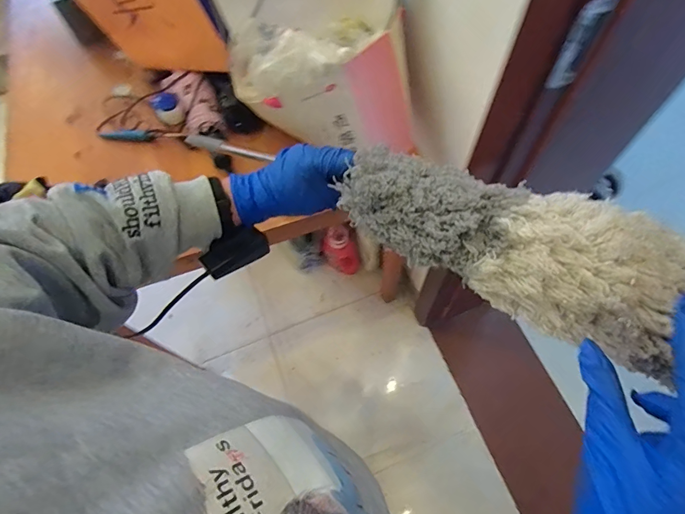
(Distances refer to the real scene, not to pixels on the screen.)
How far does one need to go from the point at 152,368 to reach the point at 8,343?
0.275ft

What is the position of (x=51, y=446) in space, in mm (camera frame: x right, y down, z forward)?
(-129, 84, 189)

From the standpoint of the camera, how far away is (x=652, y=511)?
19.6cm

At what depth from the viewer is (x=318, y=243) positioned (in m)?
1.323

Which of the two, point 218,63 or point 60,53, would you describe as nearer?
point 218,63

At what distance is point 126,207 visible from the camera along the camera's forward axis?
349mm

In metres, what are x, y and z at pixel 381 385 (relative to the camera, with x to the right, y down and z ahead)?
(0.126, 0.402, 1.272)

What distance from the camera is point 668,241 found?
263mm

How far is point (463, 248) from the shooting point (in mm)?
313

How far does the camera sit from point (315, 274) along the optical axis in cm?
138.4

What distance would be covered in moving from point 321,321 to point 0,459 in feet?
3.895

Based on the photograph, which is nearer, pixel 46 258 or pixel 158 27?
pixel 46 258

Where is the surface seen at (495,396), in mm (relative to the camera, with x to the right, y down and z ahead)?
(452, 409, 1173)

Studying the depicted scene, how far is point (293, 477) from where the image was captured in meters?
0.254

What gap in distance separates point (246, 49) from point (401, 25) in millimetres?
257

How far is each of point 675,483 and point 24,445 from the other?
303mm

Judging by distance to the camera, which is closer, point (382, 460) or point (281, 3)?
point (281, 3)

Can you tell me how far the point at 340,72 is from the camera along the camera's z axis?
0.571 metres

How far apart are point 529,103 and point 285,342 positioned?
105.2 centimetres

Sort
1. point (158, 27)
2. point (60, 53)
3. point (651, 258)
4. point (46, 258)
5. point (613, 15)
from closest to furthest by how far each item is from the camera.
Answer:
1. point (651, 258)
2. point (46, 258)
3. point (613, 15)
4. point (158, 27)
5. point (60, 53)

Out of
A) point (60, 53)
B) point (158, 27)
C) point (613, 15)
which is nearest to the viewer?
point (613, 15)

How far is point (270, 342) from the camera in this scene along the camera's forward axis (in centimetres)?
132.4

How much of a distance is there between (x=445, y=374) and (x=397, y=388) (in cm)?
15.4
